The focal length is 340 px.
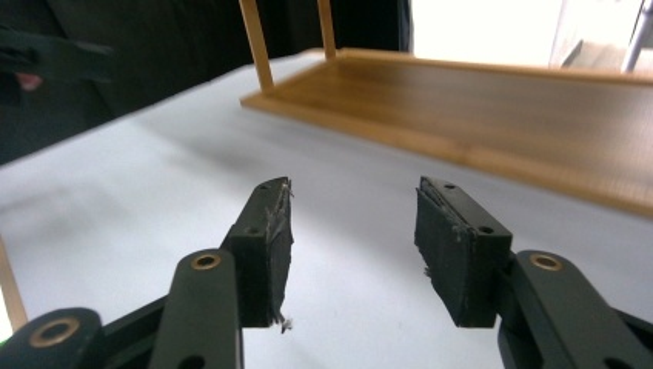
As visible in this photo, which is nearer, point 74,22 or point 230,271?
point 230,271

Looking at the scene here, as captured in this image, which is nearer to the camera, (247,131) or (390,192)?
(390,192)

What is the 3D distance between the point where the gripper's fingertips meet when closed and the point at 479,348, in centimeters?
10.9

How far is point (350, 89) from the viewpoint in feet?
1.42

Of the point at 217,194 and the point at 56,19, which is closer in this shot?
the point at 217,194

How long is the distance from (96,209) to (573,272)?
0.36 meters

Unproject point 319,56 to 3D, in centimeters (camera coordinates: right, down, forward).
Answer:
(-1.1, -22.5, 58.8)

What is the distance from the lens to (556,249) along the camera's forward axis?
19.8 centimetres

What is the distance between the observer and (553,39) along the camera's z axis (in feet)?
5.15

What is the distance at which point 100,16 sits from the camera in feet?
3.50

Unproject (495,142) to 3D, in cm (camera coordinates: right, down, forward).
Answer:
(14.6, -3.6, 28.9)

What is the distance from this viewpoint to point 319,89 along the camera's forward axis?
44.9 centimetres

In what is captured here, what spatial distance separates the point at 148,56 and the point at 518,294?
137.8 centimetres

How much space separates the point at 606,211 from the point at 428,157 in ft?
0.41

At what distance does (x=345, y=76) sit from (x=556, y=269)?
448 millimetres

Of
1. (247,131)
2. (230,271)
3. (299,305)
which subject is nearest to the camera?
(230,271)

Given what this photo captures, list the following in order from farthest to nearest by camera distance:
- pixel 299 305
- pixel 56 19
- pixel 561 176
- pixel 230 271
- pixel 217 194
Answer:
1. pixel 56 19
2. pixel 217 194
3. pixel 561 176
4. pixel 299 305
5. pixel 230 271

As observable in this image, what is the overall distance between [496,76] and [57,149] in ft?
1.85

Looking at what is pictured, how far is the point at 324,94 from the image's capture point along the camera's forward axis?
1.423 ft

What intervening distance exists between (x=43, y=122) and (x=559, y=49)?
218.4 cm

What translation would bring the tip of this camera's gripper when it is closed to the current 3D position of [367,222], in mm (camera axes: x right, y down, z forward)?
(21, 21, 129)

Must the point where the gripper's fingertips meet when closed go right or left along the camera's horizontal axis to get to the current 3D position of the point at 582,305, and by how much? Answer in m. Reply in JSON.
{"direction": "right", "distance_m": 0.034}

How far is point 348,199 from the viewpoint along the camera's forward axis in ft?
0.87

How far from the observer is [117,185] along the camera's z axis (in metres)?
0.34

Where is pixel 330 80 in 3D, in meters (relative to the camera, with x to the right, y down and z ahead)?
(0.006, -0.146, 0.472)

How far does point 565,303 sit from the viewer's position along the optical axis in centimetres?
5.5

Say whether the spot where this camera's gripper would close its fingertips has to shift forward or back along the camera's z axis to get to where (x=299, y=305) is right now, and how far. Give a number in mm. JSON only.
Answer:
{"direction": "forward", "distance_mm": 83}
